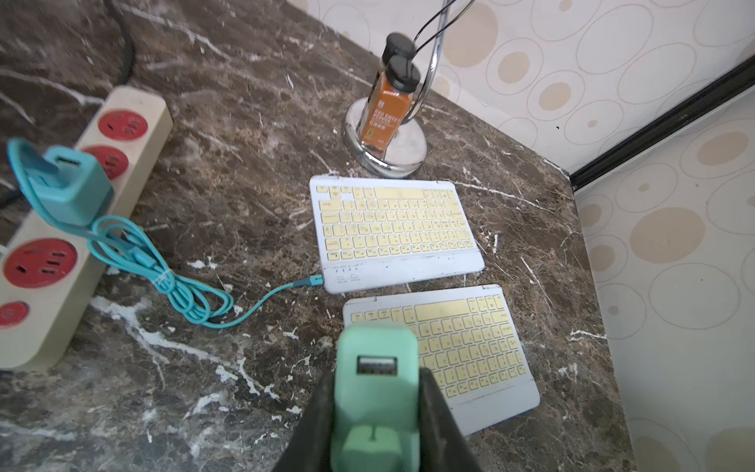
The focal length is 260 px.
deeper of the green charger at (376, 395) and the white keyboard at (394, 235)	the white keyboard
